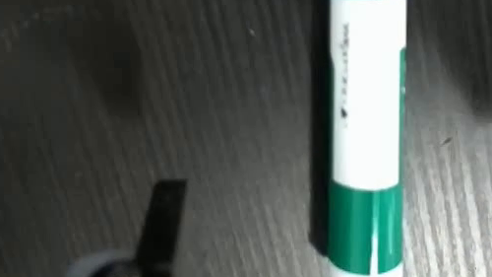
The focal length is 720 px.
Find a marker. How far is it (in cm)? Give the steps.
Pixel: (378, 193)
Endpoints: (331, 34), (405, 35)
Span in pixels = √((405 - 331)² + (35 - 34)²) = 74 px
True span ≈ 1.7 cm
Distance from the camera = focal length · true span / span in pixels = 720 · 1.7 / 74 = 16.5 cm
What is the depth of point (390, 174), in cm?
17.6
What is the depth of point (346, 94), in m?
0.171
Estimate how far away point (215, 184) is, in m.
0.196
